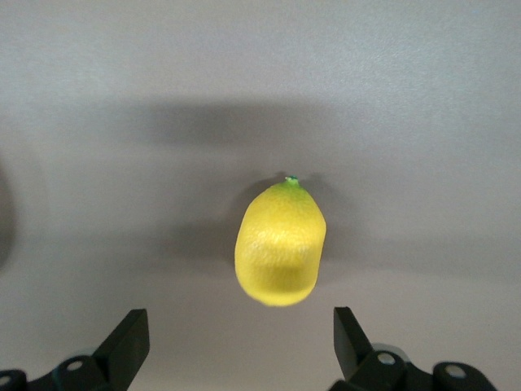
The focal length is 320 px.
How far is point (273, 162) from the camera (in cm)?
23.6
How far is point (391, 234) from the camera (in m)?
0.24
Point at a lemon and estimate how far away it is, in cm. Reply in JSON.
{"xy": [281, 236], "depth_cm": 19.7}
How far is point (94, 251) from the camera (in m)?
0.28
